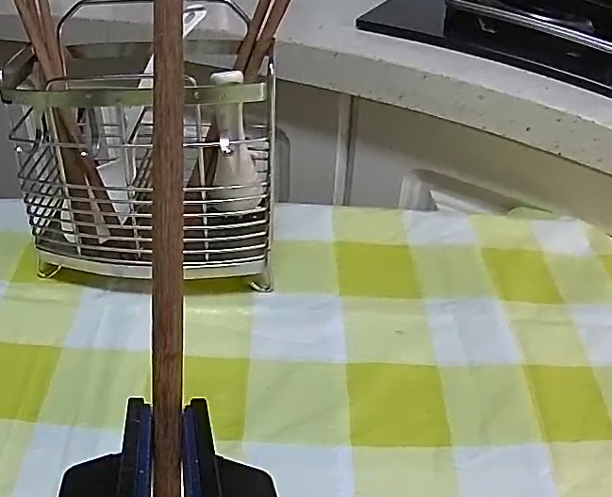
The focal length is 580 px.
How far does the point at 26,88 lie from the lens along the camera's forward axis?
11.21 inches

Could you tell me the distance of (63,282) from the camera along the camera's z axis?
0.372 meters

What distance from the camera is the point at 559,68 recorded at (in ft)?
1.601

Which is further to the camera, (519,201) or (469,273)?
(519,201)

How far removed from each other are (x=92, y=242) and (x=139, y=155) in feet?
0.234

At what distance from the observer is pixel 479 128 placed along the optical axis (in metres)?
0.466

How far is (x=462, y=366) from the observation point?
344 millimetres

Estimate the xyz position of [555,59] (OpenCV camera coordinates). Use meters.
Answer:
(0.252, -0.179, 0.511)

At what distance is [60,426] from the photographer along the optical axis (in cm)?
28.2

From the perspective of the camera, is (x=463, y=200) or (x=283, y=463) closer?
(x=283, y=463)

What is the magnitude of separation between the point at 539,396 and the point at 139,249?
26.2 cm

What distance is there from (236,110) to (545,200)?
0.325m

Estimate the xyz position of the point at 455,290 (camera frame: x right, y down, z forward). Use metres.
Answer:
(0.106, 0.028, 0.397)

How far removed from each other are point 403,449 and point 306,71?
34.2cm

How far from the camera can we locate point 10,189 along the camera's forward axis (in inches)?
35.30

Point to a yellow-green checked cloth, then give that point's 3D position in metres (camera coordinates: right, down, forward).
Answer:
(440,407), at (0.080, 0.088, 0.318)

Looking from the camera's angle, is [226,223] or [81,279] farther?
[81,279]

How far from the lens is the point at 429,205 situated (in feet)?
1.851
